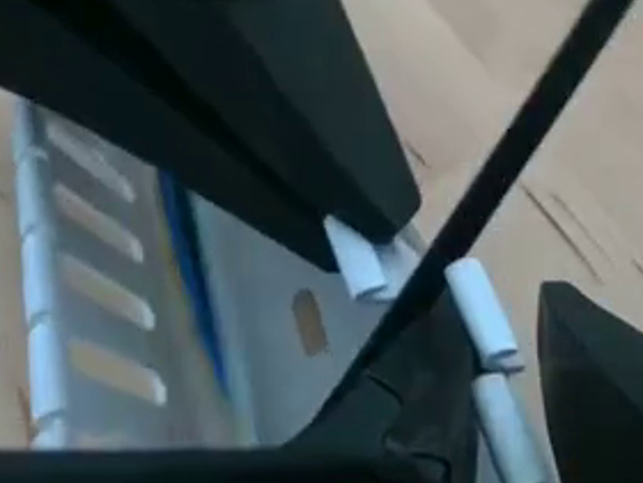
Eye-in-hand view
the surface at (474,5) depth value (cm): 16
relative depth the surface at (540,14) wrt the surface at (568,426) (cm): 6
the surface at (481,134) to the surface at (276,286) dist (cm): 5
the surface at (481,134) observed depth (cm): 14
the surface at (625,58) depth value (cm): 14
line length the surface at (533,210) to the surface at (540,14) (cm): 5
